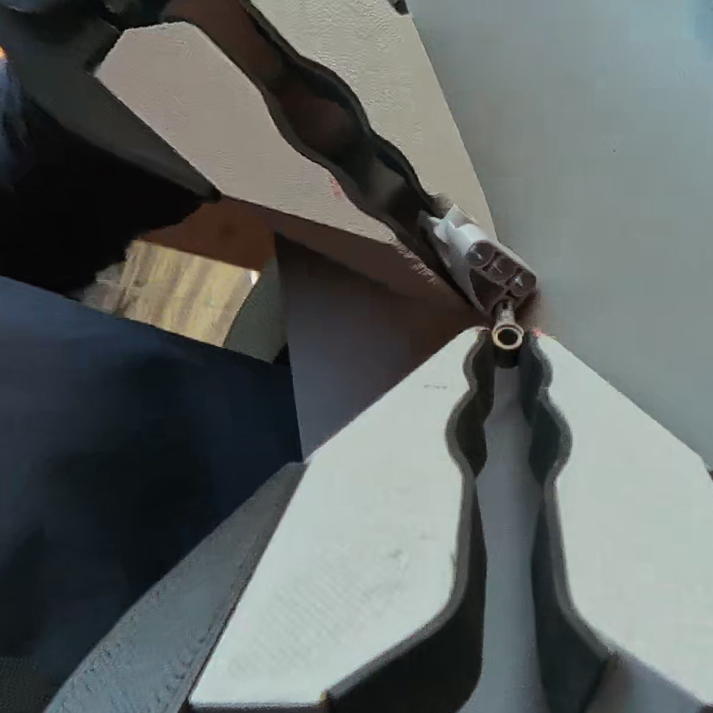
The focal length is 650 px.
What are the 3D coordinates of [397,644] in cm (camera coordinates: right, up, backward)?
(0.5, -3.1, -6.8)

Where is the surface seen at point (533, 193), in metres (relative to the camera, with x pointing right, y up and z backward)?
(0.045, 0.041, -0.160)

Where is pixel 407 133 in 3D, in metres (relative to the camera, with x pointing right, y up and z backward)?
(0.014, 0.051, -0.155)

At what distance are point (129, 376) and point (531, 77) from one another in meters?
0.216

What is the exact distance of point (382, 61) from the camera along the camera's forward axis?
157 millimetres

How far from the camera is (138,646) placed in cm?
7.5

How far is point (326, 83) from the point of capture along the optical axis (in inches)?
6.57

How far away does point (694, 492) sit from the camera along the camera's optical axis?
0.268 ft

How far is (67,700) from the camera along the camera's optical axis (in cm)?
7.0

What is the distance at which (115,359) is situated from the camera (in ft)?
1.038

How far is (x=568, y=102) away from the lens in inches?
6.08

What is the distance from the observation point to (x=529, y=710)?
13.0 centimetres

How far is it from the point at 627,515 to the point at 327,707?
4.4cm

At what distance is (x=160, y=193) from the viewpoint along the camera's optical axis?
14.53 inches
